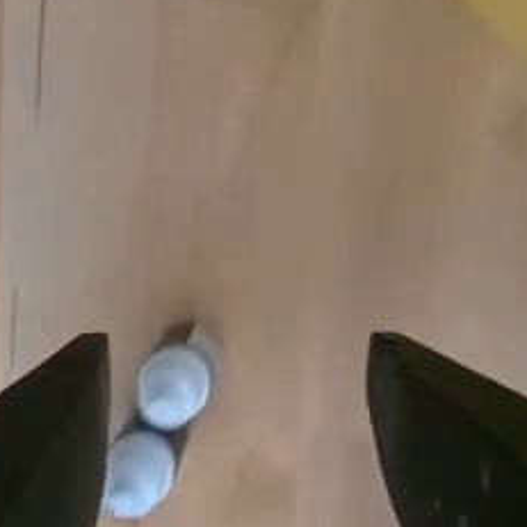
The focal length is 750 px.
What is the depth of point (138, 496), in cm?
17.7
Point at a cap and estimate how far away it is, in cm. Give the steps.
Location: (169, 384)
Edges: (175, 343), (175, 430)
Size in pixels = 430 - 343 = 87 px
Real size ~ 2.2 cm
Distance from the camera = focal length * real size / size in pixels = 750 * 2.2 / 87 = 19.0 cm
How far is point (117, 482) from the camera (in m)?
0.180
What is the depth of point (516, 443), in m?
0.073
